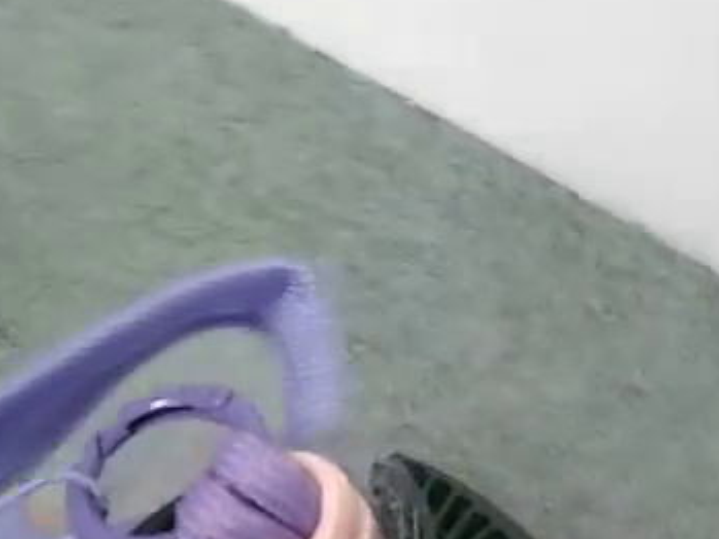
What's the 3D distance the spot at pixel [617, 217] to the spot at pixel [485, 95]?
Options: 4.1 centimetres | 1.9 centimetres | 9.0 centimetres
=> 9.0 centimetres
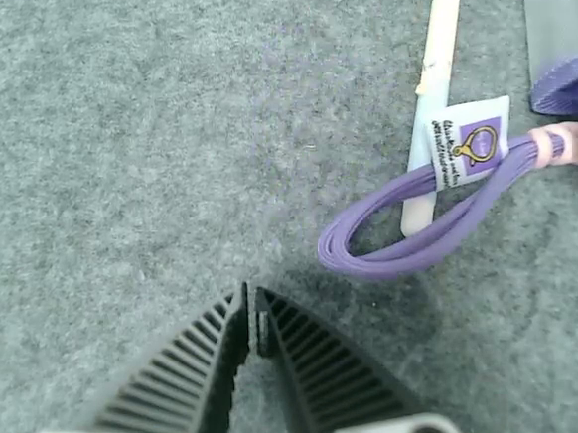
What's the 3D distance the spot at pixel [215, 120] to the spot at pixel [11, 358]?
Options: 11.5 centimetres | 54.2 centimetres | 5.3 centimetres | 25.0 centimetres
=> 11.5 centimetres
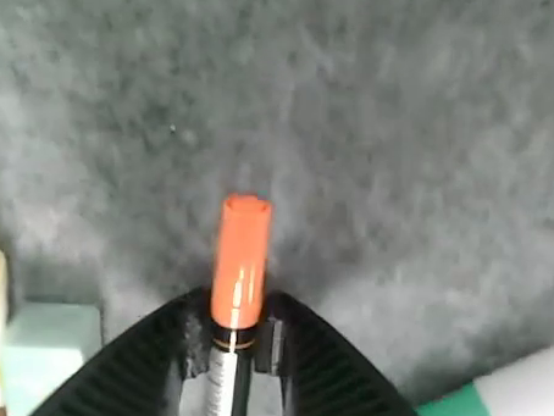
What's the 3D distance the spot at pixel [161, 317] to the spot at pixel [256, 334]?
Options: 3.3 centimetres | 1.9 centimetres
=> 1.9 centimetres
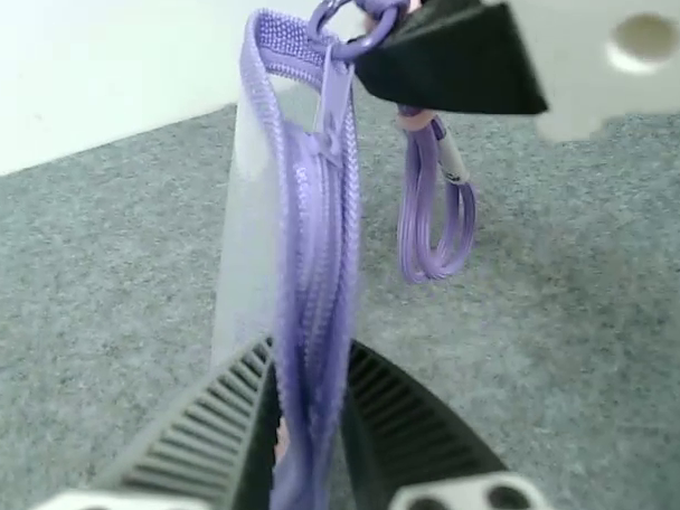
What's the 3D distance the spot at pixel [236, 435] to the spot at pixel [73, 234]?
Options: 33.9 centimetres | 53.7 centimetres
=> 33.9 centimetres
